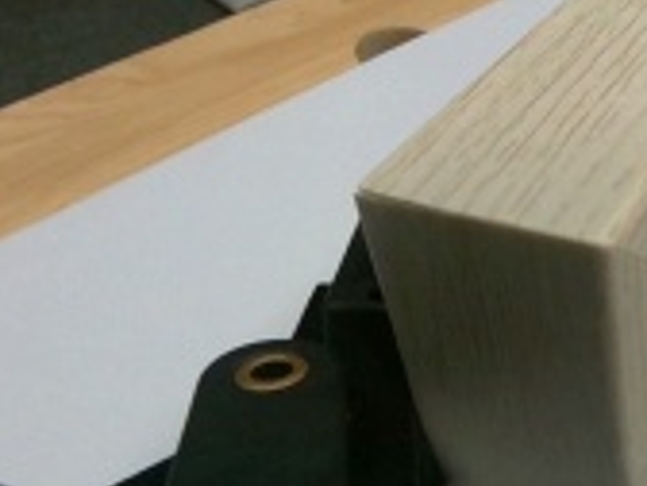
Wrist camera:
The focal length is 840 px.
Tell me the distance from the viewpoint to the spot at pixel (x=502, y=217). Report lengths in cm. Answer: It's roughly 6.5 centimetres from the lens.
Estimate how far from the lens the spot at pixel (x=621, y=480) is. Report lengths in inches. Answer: Approximately 2.9 inches.
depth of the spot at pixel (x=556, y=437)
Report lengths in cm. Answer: 7.5 centimetres or so.
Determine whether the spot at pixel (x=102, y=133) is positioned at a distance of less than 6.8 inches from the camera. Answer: No
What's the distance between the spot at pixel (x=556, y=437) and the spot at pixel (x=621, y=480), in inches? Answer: That's roughly 0.3 inches.
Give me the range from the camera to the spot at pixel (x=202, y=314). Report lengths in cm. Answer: I'd say 30.2 centimetres.
